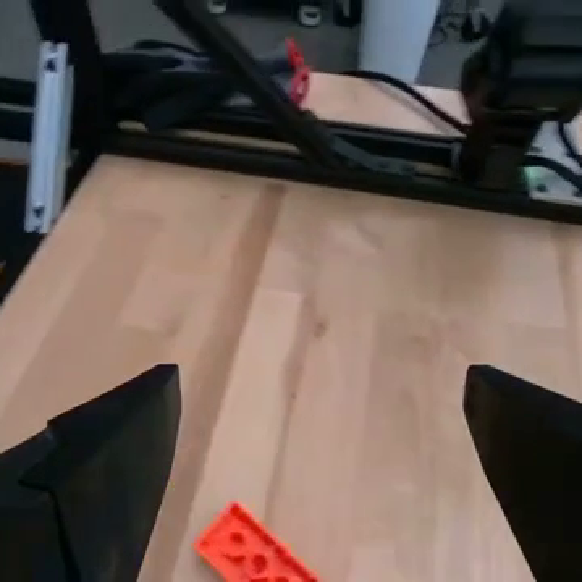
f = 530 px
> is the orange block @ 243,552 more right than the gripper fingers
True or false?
False
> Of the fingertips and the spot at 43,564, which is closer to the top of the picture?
The fingertips
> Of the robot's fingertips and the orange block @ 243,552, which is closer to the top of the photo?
The robot's fingertips
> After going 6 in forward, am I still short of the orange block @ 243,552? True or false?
False
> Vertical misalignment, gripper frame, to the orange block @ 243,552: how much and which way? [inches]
6.6 in down
